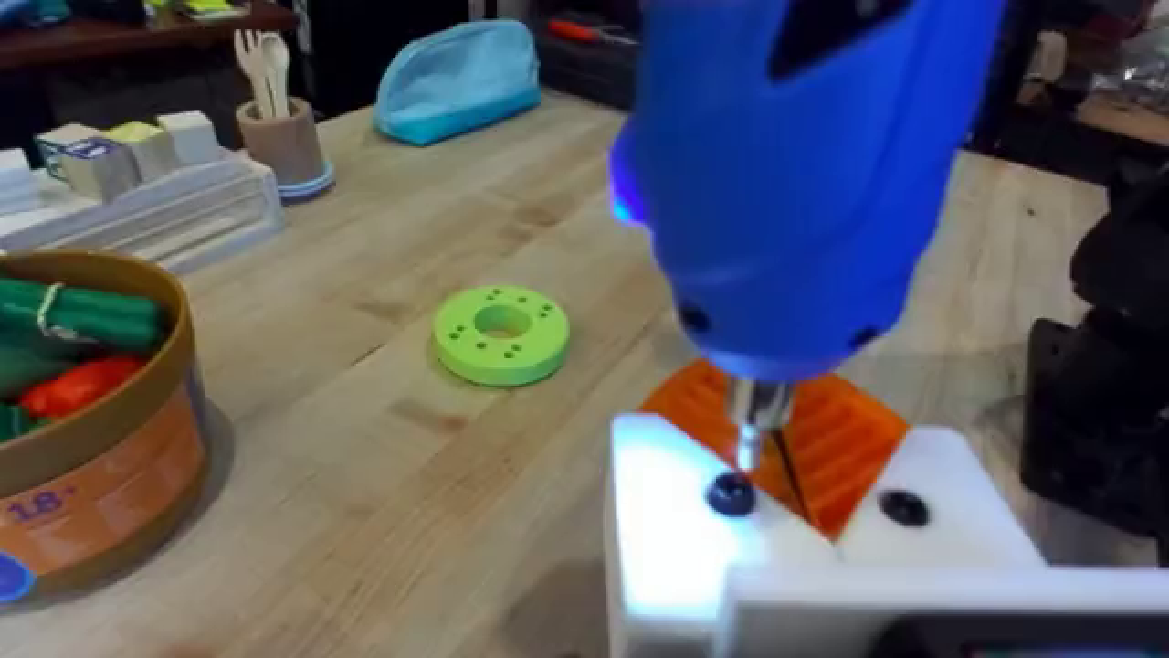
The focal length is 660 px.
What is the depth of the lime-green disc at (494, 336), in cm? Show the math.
True span ≈ 8.6 cm
Edge pixels: (433, 336), (568, 336)
Span in the image = 568 - 433 = 135 px
Distance from the camera = focal length * true span / span in the image = 660 * 8.6 / 135 = 42.0 cm
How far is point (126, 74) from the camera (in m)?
1.699
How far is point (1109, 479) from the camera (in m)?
0.387
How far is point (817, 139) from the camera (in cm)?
7.8
